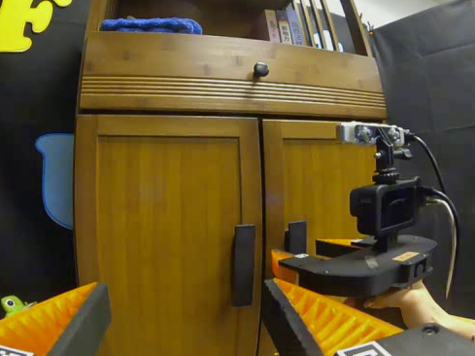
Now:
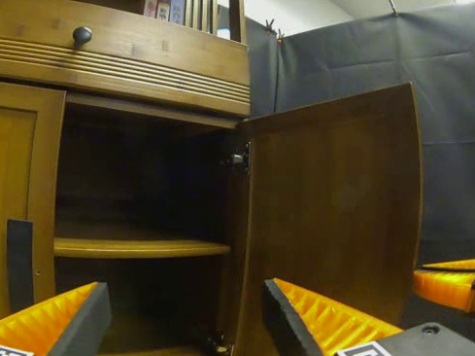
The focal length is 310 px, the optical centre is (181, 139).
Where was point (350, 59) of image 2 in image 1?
[439, 45]
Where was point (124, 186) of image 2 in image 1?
hidden
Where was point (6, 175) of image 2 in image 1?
[223, 192]
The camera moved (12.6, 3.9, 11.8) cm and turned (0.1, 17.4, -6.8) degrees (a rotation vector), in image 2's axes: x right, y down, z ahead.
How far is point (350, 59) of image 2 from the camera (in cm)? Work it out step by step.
In image 1: (439, 45)
Lens distortion: too large to triangulate
Estimated depth: about 118.8 cm
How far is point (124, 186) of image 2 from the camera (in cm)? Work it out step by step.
In image 1: hidden, so can't triangulate
Estimated depth: about 75.1 cm
